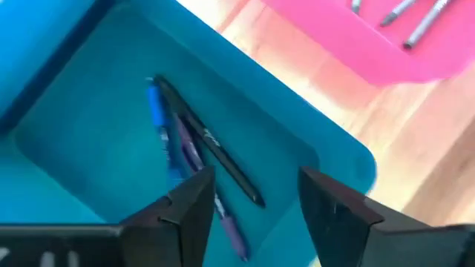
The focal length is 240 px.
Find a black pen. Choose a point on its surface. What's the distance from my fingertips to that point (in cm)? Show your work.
Where the fingertips would meet: pixel (261, 177), depth: about 11.0 cm
Black pen: pixel (179, 106), depth: about 21.3 cm
Forward = object depth - fingertip depth = 21.3 - 11.0 = 10.3 cm
Right of the fingertips: about -6.3 cm
Down from the fingertips: about -4.5 cm
Straight-line distance = sqrt(forward^2 + right^2 + down^2) = sqrt(10.3^2 + (-6.3)^2 + (-4.5)^2) = 12.9 cm
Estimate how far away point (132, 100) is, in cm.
21.8
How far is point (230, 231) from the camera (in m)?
0.210
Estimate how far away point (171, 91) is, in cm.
21.4
